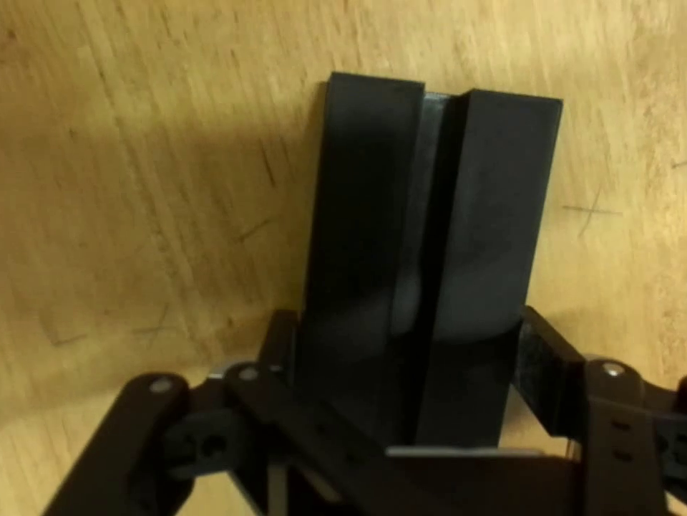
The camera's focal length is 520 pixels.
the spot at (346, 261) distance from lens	6 inches
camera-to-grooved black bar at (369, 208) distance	6 inches
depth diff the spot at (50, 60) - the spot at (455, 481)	2 inches
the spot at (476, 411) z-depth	6 inches
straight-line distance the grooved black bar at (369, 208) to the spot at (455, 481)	3 inches
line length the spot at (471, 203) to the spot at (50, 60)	5 inches
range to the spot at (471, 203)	6 inches
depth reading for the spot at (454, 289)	6 inches
